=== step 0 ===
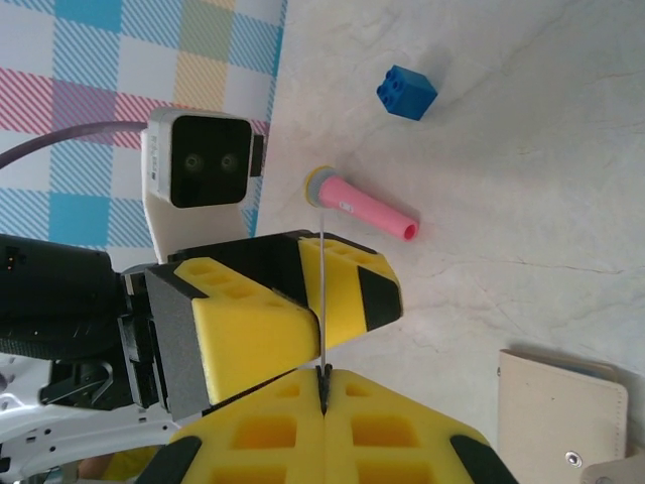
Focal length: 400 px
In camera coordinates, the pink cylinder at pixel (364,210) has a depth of 411 millimetres.
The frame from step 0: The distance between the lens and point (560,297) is 262 millimetres.
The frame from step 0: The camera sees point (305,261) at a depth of 192 millimetres.
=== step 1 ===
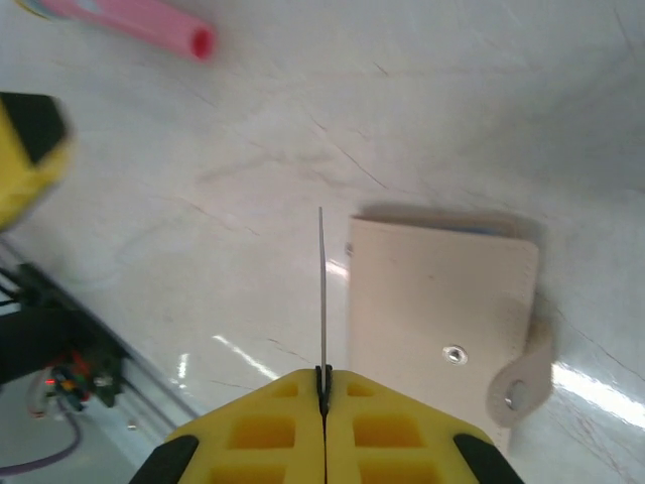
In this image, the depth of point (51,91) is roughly 348 millimetres.
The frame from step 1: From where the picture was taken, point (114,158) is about 311 millimetres away.
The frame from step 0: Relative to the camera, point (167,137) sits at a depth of 166 millimetres.
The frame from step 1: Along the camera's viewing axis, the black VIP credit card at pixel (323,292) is 219 millimetres out.
